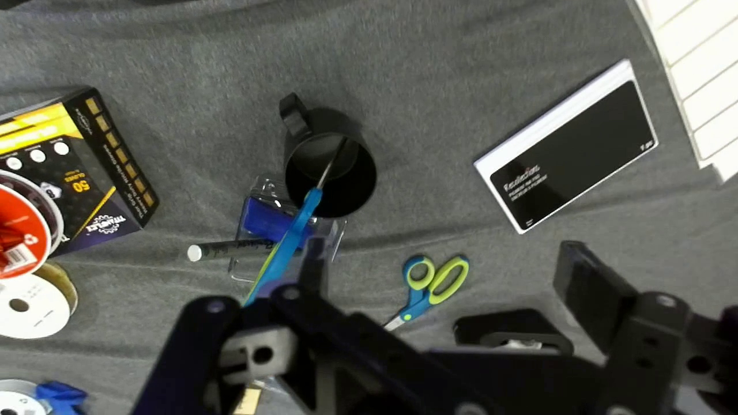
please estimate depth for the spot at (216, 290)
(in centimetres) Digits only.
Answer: 52.9
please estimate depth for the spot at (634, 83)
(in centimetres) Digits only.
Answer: 43.1
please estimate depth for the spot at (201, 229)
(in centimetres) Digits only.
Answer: 48.9
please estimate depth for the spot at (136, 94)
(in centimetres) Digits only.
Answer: 41.2
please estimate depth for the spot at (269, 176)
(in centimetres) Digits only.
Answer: 47.0
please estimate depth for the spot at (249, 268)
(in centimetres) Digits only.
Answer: 51.6
